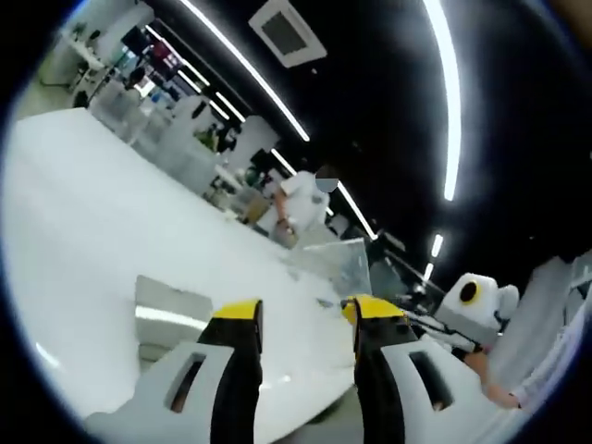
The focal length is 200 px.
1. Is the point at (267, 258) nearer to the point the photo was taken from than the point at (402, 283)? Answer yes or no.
yes
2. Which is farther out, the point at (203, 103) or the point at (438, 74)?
point at (203, 103)
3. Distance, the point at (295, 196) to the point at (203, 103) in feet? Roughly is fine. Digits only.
5
